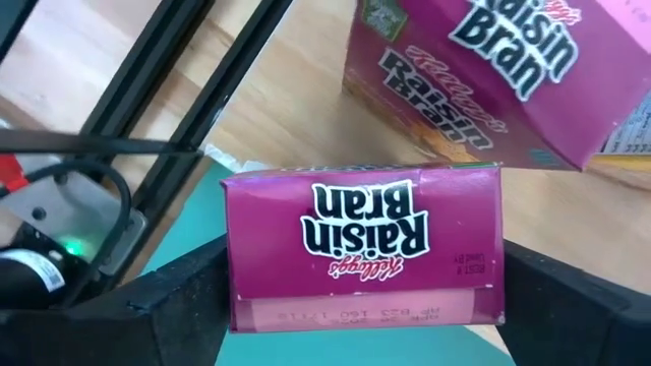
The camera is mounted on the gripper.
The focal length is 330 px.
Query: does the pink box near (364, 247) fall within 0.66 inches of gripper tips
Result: no
